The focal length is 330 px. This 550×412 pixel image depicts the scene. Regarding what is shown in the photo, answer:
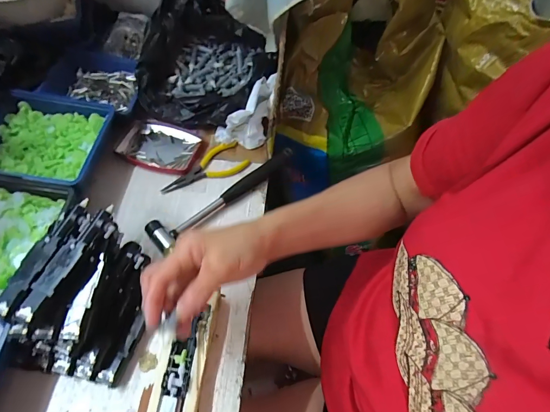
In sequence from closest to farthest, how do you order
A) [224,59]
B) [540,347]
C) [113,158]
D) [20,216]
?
[540,347]
[20,216]
[113,158]
[224,59]

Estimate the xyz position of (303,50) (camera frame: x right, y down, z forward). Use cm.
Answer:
(4.8, -27.9, 59.6)

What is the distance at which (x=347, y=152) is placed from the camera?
61.8cm

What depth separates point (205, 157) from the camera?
1.567 ft

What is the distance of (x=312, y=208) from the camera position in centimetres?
33.7

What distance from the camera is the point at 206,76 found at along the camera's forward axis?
1.831 ft

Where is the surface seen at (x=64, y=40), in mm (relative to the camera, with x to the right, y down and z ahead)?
(-322, -254, 479)

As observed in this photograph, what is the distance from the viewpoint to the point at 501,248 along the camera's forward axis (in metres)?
0.23

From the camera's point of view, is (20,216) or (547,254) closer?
(547,254)

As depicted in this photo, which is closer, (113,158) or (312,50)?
(113,158)

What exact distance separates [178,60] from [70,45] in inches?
6.52

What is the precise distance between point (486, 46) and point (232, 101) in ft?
1.20

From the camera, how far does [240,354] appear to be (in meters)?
0.35

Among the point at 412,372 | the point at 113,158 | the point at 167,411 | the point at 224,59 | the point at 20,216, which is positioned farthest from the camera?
the point at 224,59

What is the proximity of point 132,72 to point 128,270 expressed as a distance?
0.35 meters

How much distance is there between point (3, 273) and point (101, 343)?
0.14 m

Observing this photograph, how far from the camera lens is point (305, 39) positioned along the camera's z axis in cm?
58.9

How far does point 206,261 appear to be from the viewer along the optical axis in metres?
0.27

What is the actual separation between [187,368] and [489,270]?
0.875 ft

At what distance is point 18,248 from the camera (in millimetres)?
345

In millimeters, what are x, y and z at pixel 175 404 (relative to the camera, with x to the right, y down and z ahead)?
(-91, 178, 294)

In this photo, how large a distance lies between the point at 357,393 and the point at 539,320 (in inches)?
8.14

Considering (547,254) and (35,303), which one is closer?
(547,254)
